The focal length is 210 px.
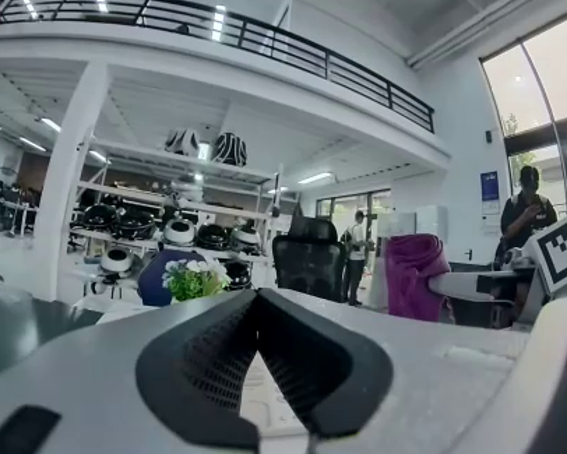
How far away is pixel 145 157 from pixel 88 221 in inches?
33.54

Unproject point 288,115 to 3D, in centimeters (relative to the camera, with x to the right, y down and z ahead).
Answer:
(8.0, -127.6, 220.5)

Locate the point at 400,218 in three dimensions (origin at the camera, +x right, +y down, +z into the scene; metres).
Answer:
(2.224, -0.097, 3.867)

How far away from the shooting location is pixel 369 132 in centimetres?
246.0

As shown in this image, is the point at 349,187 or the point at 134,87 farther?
the point at 349,187

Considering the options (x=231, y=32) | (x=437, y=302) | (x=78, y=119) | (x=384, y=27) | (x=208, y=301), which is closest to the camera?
(x=208, y=301)

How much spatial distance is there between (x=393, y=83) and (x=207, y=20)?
10.252ft

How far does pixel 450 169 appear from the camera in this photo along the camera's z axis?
3.25 meters

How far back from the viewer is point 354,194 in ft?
16.98

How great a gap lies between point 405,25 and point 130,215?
251.66 inches

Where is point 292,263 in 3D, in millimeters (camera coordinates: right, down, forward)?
(58, 230, 1355)

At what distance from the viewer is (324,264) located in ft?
4.63

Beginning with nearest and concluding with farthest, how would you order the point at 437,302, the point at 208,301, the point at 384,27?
the point at 208,301, the point at 437,302, the point at 384,27

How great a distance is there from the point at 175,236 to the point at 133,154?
0.98 metres

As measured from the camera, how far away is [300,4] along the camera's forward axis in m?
2.37

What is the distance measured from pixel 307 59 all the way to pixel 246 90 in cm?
127.5

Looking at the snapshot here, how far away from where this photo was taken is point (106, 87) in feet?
4.56

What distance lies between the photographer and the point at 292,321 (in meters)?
0.09

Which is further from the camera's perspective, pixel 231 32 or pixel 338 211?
pixel 338 211

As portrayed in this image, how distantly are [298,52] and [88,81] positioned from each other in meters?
2.60

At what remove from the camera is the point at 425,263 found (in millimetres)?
235

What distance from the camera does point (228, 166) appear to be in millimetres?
1898

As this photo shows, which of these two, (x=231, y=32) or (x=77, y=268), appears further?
(x=231, y=32)
